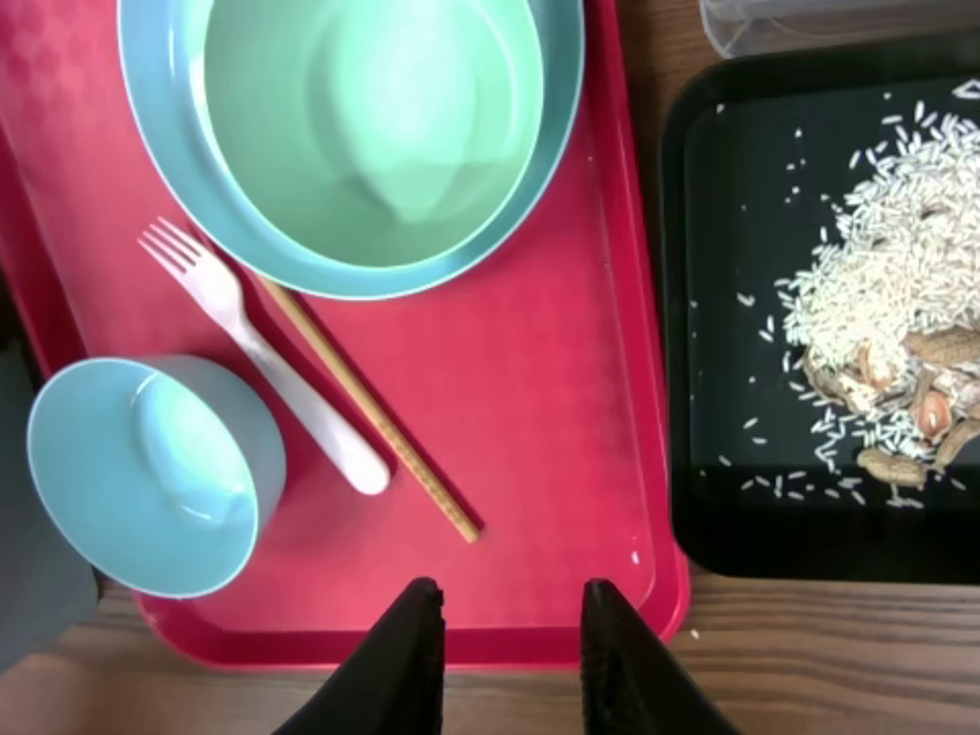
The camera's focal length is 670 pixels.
### Can the hand, opened 3in, get around the bowl? Answer yes or no.
No.

### Any idea how far the red tray at (558, 368) is from the bowl at (150, 470)? Reply in plain English.
About 8.9in, straight-line.

### Estimate the distance from the camera to the red tray. Reply in plain English.
The camera is 11.3in from the red tray.

### Tell me the distance from the viewpoint to the bowl. Reply in plain English.
Roughly 13.7in from the viewpoint.

